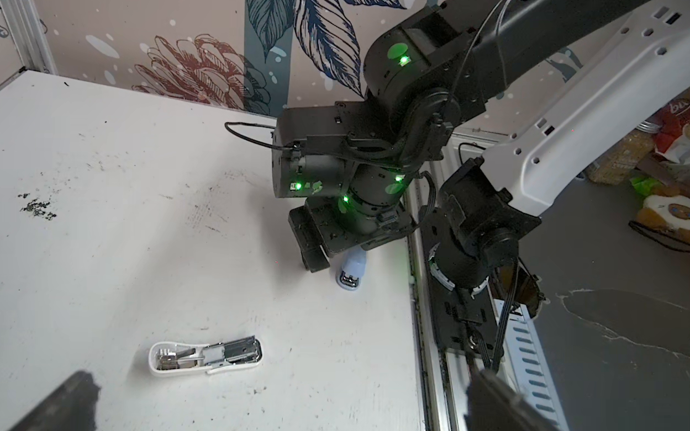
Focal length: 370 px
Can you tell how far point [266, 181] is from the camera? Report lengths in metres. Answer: 0.547 m.
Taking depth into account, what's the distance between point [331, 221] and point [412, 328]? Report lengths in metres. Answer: 0.157 m.
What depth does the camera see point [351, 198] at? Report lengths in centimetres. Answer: 34.5 cm.
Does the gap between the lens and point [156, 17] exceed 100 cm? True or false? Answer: False.
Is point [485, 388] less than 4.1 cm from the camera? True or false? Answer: False.
